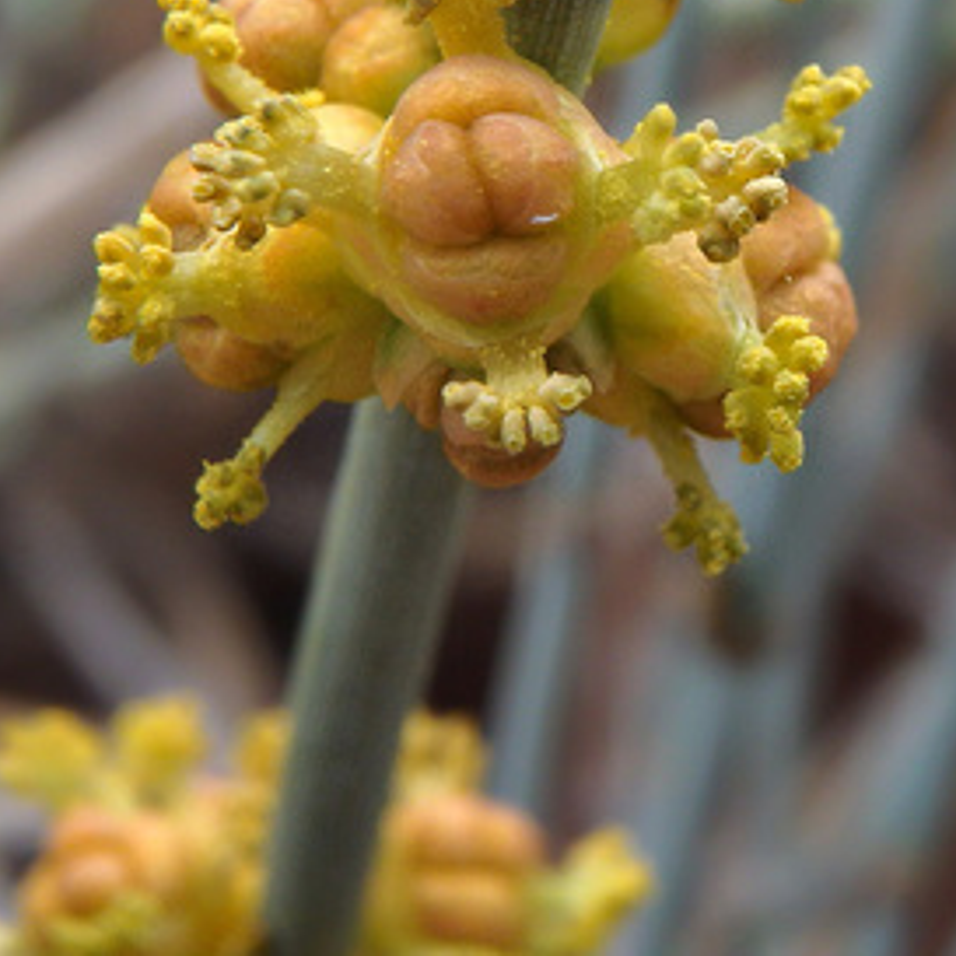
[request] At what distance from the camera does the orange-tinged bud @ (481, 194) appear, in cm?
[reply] 6.2 cm
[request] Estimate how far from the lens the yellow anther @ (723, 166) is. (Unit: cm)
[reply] 6.3 cm
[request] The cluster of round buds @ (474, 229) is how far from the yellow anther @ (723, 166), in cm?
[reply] 0.5 cm
